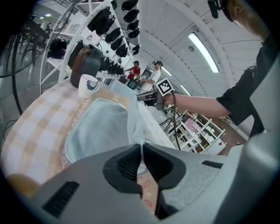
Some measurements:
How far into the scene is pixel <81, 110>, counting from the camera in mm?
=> Somewhere near 193 mm.
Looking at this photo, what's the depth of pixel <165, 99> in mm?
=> Roughly 329 mm from the viewpoint.
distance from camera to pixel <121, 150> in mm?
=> Looks like 79 mm.
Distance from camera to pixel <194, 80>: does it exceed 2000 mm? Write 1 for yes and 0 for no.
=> 1
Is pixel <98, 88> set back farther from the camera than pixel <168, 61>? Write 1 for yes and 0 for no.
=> 0
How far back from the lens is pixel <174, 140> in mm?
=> That's 2296 mm.
